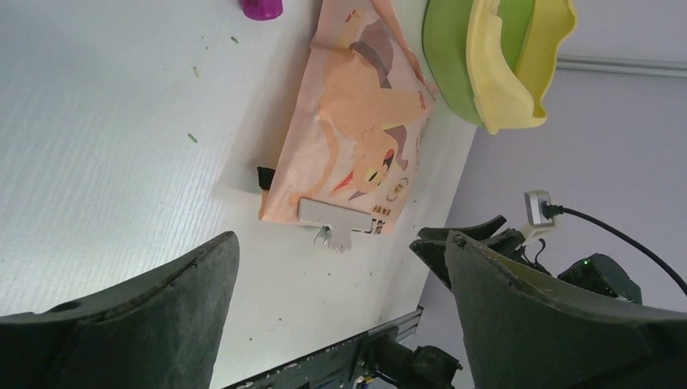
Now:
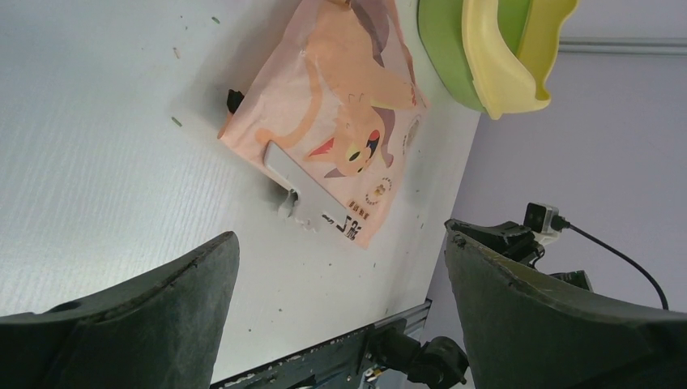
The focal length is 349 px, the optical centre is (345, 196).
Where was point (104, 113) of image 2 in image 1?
[125, 131]
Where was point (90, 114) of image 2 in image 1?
[112, 132]
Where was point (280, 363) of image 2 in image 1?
[278, 371]
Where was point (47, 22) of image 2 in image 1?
[78, 45]
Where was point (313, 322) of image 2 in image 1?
[310, 331]
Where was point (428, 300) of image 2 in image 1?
[420, 307]
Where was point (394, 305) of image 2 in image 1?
[387, 313]
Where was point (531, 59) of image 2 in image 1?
[529, 76]
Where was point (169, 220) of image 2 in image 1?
[181, 233]
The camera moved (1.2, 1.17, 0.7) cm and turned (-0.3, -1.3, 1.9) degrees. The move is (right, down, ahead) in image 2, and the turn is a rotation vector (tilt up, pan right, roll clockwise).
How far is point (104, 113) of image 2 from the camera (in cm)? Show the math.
Same point in image 1: (125, 131)
Lens distortion: small
With the camera's turn undone = (125, 131) rotated by (0.3, 1.3, -1.9) degrees = (134, 137)
Parallax in x = 134 - 104 = 30 px
Pixels from centre = 134 - 345 = -211 px
Depth = (focal length * move right - pixels from centre * move ahead) / parallax = (349 * 1.2 - (-211) * 0.7) / 30 = (418.8 - (-147.7)) / 30 = 566.5 / 30 = 18.9 cm
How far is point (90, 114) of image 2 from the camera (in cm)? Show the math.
Same point in image 1: (112, 132)
Lens distortion: small
With the camera's turn undone = (112, 132) rotated by (0.3, 1.3, -1.9) degrees = (121, 139)
Parallax in x = 121 - 90 = 31 px
Pixels from centre = 121 - 345 = -224 px
Depth = (focal length * move right - pixels from centre * move ahead) / parallax = (349 * 1.2 - (-224) * 0.7) / 31 = (418.8 - (-156.8)) / 31 = 575.6 / 31 = 18.6 cm
